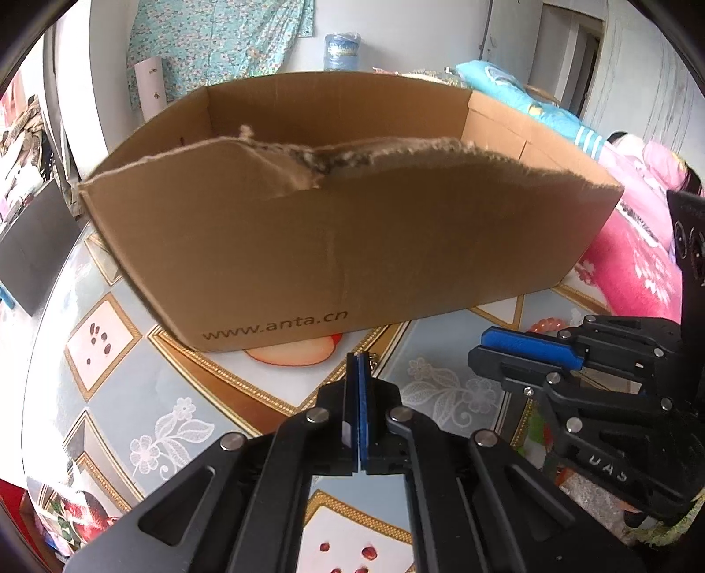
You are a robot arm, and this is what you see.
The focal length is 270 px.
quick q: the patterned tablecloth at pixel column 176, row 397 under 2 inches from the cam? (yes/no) no
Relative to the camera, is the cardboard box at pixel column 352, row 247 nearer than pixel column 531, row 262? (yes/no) yes
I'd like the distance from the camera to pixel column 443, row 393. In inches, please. ~5.4 inches
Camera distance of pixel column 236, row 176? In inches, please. ~2.6 inches
